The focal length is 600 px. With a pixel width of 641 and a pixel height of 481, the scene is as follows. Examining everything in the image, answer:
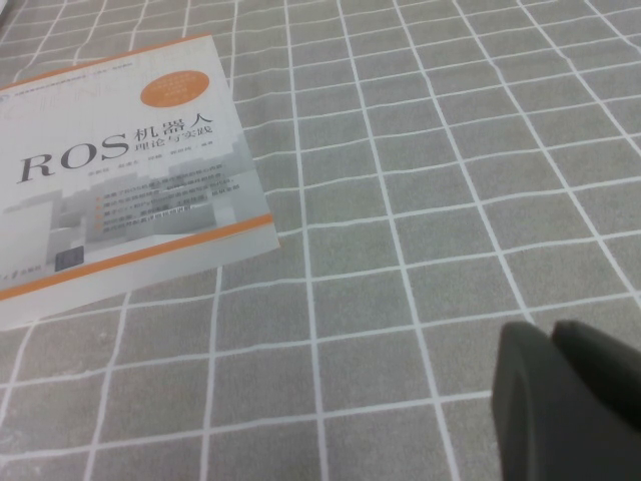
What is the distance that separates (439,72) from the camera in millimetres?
407

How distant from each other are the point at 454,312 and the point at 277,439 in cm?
9.2

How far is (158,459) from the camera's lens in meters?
0.236

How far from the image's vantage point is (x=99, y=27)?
552 millimetres

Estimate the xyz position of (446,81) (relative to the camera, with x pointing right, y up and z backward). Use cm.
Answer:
(8.7, 10.9, -39.8)

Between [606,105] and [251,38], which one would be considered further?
[251,38]

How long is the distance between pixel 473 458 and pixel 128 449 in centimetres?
13.2

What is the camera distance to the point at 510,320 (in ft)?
0.829

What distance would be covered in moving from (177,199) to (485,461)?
19.8cm

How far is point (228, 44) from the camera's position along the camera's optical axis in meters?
0.488

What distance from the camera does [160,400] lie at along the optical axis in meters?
0.256

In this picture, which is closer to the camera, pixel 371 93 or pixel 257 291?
pixel 257 291

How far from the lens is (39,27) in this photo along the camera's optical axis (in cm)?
57.1

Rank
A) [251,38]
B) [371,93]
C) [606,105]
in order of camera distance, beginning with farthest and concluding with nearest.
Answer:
[251,38] > [371,93] > [606,105]

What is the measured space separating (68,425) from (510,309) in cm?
19.2

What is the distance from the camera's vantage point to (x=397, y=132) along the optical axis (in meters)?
0.365

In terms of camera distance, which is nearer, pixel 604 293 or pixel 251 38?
pixel 604 293

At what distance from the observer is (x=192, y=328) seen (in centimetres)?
28.2

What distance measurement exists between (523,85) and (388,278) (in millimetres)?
179

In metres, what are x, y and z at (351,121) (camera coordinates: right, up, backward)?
(0.024, 0.080, -0.383)

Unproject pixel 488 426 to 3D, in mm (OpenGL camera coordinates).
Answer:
(64, -65, -221)

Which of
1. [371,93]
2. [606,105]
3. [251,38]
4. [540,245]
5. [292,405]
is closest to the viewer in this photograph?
[292,405]

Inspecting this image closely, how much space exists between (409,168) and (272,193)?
0.078 meters
